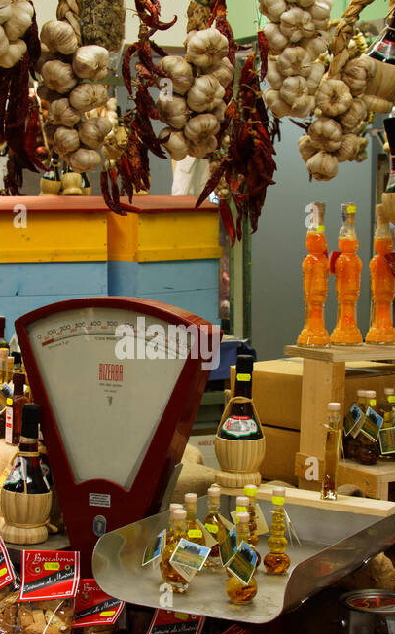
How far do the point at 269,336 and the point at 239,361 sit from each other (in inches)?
191

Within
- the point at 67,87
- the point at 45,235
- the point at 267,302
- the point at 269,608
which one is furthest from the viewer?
the point at 267,302

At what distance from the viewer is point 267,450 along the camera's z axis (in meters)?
3.25

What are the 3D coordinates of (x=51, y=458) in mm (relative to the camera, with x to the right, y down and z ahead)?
(-305, 295, 2255)

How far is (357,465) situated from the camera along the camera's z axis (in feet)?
9.55

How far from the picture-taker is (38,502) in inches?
89.4

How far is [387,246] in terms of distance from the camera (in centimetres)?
317

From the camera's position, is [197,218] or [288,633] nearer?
[288,633]

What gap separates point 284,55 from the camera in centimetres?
285

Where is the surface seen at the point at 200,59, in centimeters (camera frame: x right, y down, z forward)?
(1, -61, 266)

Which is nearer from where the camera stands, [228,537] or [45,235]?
[228,537]

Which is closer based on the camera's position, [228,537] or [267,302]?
[228,537]

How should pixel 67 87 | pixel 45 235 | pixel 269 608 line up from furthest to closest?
pixel 45 235 → pixel 67 87 → pixel 269 608

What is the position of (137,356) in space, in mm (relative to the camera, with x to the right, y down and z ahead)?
(-118, 78, 2155)

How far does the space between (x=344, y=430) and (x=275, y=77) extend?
955 mm

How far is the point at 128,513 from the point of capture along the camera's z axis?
218 centimetres

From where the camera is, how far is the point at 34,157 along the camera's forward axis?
2.76 m

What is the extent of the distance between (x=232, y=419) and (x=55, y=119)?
0.83 meters

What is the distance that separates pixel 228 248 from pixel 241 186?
2.11 metres

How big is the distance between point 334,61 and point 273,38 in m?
0.20

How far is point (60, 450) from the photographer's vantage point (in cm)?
224

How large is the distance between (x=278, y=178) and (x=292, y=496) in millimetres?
4885

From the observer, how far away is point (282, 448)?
318 centimetres
